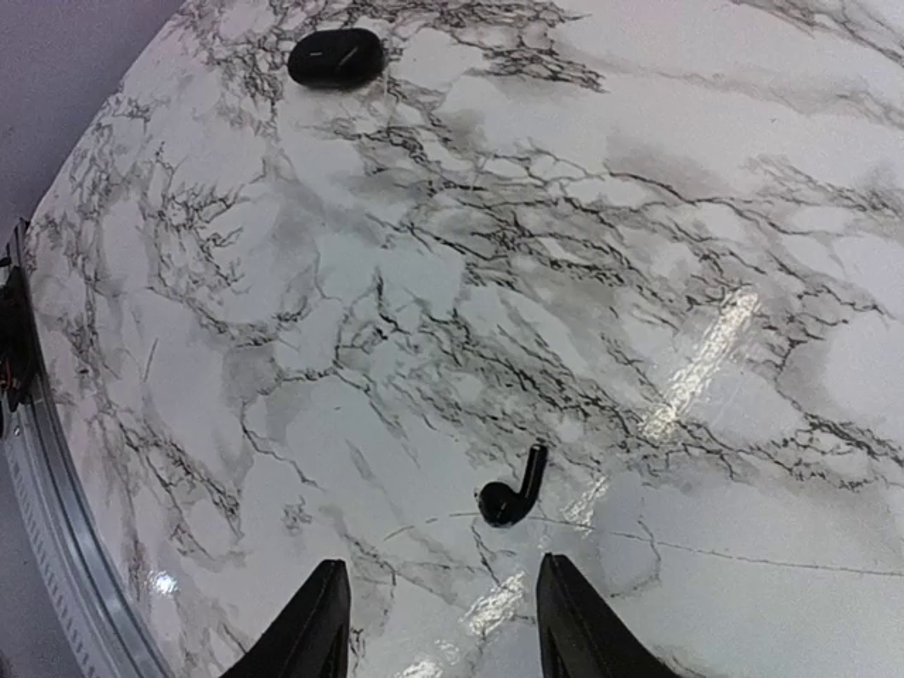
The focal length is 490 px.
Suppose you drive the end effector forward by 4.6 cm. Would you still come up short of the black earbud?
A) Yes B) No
A
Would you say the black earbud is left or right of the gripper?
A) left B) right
B
